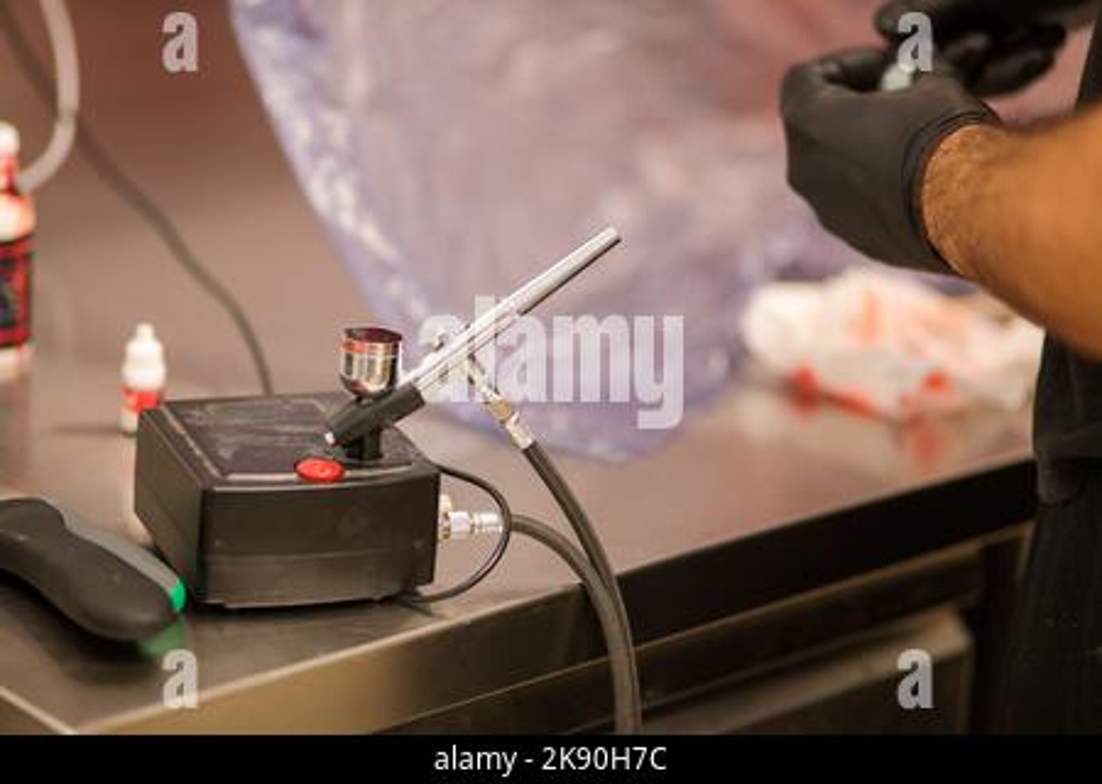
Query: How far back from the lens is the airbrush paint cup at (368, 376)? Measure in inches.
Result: 49
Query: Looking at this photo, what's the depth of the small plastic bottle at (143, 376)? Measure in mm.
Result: 1419
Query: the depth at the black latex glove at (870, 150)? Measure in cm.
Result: 137
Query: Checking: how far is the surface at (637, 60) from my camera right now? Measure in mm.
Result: 1614
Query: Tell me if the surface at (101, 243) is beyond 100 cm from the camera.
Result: yep
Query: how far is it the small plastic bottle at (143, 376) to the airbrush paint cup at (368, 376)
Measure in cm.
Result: 21
